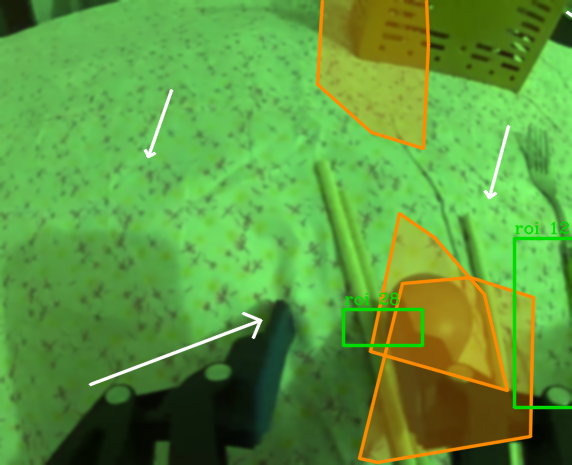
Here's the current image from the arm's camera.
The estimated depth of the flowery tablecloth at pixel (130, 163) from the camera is 16.0 centimeters.
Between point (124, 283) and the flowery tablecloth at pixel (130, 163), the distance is 6.5 centimeters.
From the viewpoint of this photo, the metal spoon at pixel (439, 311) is 12.6 centimeters away.
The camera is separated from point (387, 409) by 10.9 centimeters.
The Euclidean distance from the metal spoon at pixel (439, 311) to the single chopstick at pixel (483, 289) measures 2.8 centimeters.
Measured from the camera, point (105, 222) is 14.3 centimeters away.
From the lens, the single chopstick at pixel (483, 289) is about 13.3 centimeters away.
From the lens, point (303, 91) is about 19.4 centimeters away.
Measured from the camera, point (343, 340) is 12.3 centimeters away.
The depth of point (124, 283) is 13.0 centimeters.
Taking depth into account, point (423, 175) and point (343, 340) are 9.8 centimeters apart.
